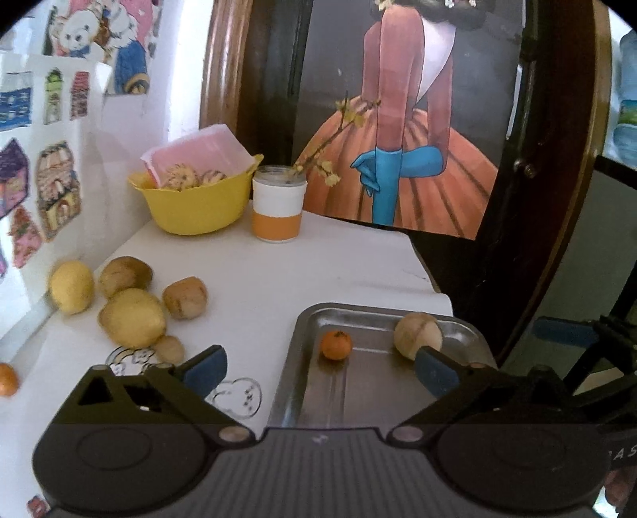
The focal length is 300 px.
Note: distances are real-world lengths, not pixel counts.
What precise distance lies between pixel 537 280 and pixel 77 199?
102.1 centimetres

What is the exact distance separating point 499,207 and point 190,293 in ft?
2.892

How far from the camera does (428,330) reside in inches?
10.01

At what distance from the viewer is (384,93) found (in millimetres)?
627

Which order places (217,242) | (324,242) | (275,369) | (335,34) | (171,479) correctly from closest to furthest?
1. (171,479)
2. (275,369)
3. (217,242)
4. (324,242)
5. (335,34)

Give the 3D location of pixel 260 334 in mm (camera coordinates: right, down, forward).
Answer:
(-59, 58, 284)

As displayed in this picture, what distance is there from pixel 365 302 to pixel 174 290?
0.216 meters

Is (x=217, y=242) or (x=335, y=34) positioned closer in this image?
(x=217, y=242)

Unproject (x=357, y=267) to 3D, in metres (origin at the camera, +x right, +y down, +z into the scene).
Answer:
(0.053, -0.011, 0.421)

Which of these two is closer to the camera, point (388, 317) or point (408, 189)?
point (388, 317)

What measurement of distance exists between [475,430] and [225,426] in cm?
5.7

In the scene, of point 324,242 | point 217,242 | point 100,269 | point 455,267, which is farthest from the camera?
point 455,267

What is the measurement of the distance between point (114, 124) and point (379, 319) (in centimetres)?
44.6

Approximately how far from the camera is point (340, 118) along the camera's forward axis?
0.666 m

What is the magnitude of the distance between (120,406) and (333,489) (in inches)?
2.33

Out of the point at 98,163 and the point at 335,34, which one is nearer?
the point at 98,163

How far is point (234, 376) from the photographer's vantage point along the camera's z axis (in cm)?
23.5

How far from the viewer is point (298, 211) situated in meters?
0.441

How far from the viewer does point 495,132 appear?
661 mm

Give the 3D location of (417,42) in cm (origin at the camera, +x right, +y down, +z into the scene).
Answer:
(24.6, -58.9, 54.5)

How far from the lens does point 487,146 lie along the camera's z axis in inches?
26.91

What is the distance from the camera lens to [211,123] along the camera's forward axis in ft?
1.557

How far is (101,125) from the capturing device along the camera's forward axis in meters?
0.279
